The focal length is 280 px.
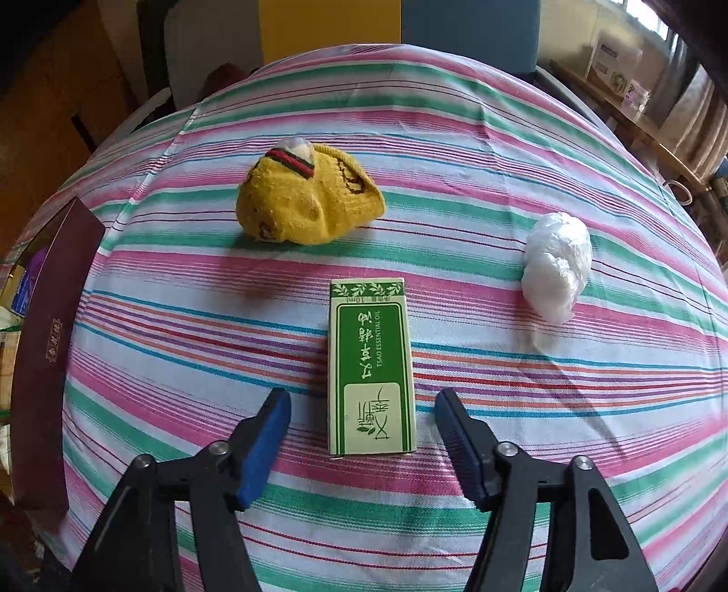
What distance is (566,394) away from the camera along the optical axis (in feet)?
0.392

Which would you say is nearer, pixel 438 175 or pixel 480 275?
pixel 480 275

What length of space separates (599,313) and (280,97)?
35.6cm

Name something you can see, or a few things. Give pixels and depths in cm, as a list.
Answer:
- green carton (370, 364): 10.2 cm

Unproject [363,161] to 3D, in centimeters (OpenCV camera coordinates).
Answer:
(0.1, -12.0, 19.1)

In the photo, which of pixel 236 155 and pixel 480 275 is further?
pixel 236 155

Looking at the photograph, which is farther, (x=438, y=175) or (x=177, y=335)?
(x=438, y=175)

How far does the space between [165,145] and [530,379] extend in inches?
17.07

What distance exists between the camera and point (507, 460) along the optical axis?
0.067 metres

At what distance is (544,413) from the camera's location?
117 mm

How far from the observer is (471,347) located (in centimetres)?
13.4

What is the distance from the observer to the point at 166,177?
8.01 inches

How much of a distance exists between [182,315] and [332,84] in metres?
0.262

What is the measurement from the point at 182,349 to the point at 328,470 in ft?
0.337

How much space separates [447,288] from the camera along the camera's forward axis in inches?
5.79

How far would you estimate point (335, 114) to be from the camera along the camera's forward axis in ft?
0.718

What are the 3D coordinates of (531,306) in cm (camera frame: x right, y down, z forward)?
(9.7, -0.7, 14.0)

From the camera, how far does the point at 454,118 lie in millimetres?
206
